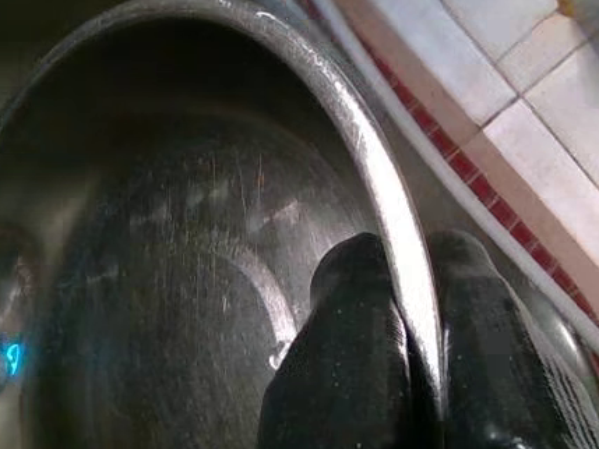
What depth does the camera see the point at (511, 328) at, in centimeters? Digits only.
6.2
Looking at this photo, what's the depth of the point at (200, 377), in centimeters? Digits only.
14.7
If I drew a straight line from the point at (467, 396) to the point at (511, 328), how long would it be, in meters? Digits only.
0.010
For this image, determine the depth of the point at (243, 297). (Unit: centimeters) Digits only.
14.0
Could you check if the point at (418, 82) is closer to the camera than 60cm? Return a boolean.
true
